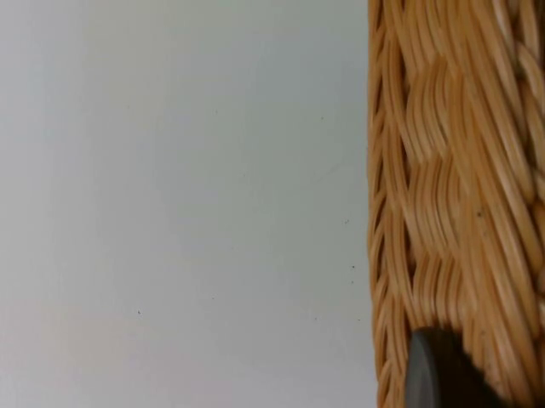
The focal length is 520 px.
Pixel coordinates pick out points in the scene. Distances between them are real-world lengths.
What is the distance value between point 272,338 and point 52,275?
0.377ft

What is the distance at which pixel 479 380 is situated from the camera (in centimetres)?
9.1

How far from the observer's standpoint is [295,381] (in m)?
0.278

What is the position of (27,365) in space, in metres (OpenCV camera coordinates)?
(-0.117, 0.072, 0.249)

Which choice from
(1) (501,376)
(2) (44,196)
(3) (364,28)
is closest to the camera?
(1) (501,376)

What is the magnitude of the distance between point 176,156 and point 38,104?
0.232ft

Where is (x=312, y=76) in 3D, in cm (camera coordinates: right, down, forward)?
(2.1, -7.7, 29.3)

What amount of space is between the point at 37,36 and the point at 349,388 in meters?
0.243

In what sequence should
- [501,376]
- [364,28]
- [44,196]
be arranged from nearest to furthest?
[501,376] < [44,196] < [364,28]

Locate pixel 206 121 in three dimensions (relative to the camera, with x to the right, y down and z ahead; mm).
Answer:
(-37, -49, 279)

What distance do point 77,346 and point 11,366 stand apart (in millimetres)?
30

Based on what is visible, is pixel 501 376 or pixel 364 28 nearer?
pixel 501 376

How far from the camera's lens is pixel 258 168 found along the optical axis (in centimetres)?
28.3

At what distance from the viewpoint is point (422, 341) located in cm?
10.9

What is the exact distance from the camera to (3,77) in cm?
25.8

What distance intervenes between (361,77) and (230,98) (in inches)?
3.04

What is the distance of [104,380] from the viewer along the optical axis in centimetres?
25.7

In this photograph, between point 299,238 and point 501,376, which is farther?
point 299,238

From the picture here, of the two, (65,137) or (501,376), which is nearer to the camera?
(501,376)

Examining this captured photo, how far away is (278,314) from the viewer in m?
0.279

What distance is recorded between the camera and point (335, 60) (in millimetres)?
297

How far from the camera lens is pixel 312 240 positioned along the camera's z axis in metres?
0.286

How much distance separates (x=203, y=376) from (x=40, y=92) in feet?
0.540
